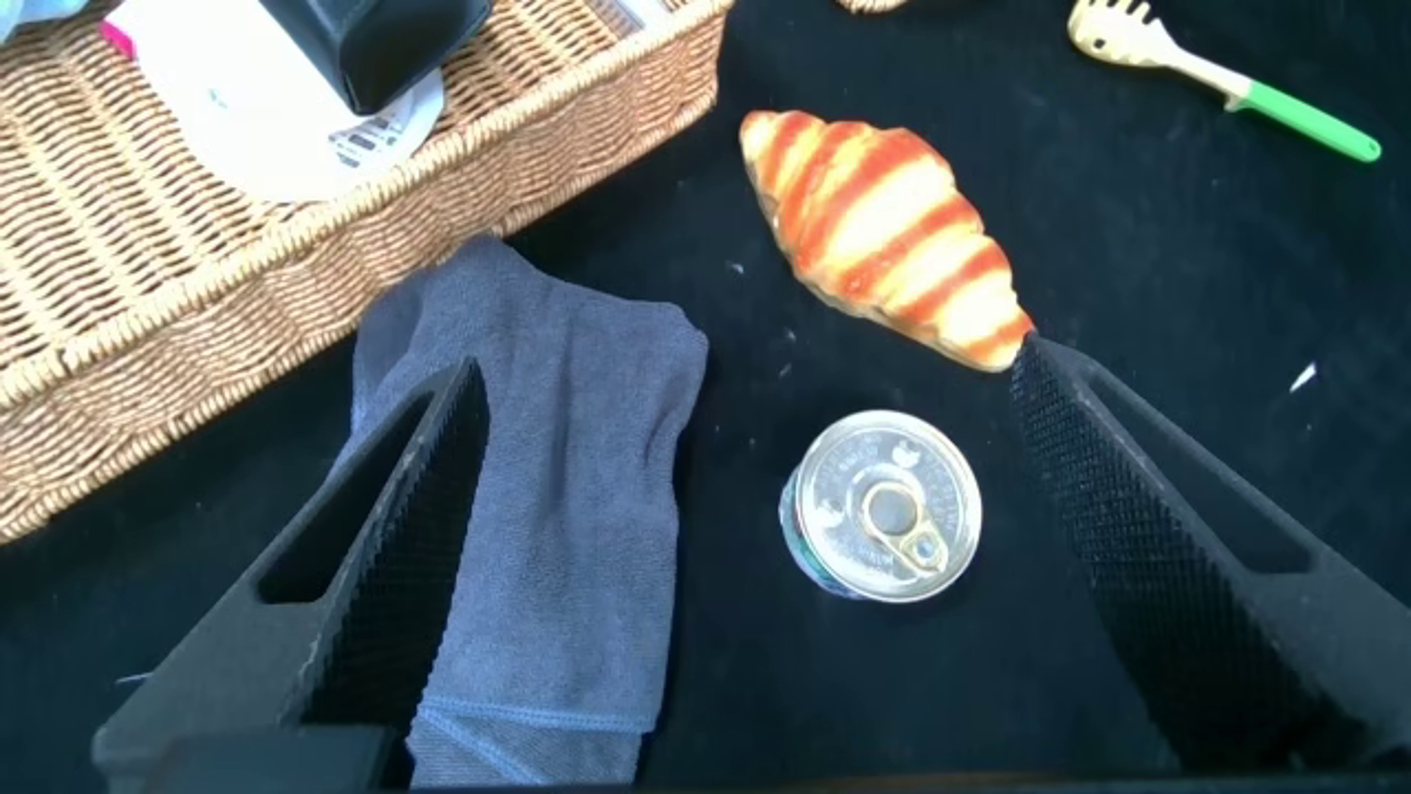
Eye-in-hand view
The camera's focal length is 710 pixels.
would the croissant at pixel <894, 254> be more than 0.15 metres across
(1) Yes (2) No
(2)
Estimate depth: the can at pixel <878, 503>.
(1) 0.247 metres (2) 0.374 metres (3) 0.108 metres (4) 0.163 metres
(1)
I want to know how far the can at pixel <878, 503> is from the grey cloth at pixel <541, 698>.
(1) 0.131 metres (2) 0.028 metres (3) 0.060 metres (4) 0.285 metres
(1)
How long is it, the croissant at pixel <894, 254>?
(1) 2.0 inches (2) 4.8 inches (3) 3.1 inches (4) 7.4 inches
(2)
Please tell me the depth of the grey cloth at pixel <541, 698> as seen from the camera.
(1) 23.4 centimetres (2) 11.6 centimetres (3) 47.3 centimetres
(1)
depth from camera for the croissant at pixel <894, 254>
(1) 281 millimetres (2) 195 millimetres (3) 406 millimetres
(1)
